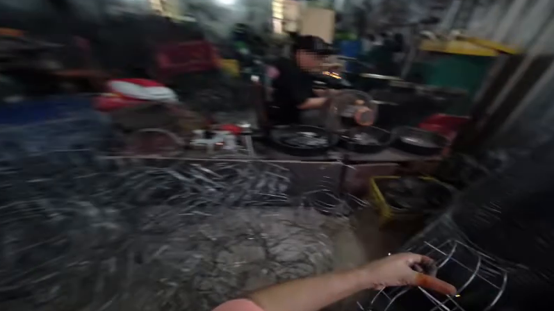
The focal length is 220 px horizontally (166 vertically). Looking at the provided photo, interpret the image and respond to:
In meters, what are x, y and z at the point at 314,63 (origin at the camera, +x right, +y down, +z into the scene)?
(0.268, -0.779, 1.525)

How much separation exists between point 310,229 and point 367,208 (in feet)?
1.22

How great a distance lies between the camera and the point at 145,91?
199.8 centimetres

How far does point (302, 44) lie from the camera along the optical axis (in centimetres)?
144.8

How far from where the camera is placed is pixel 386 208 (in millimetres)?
1037

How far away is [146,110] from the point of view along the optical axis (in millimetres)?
1663

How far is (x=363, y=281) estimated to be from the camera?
0.900ft

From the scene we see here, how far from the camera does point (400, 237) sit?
1076mm

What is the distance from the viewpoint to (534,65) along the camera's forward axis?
1099mm

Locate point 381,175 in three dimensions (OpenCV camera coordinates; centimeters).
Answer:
(66.2, 16.7, 127.9)

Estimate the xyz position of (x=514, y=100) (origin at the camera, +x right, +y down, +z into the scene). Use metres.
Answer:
(1.506, -0.478, 1.200)

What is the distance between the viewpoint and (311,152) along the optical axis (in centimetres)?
135.8

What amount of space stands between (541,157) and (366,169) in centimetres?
76.5

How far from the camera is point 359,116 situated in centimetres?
95.4

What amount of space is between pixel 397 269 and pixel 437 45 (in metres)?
1.59
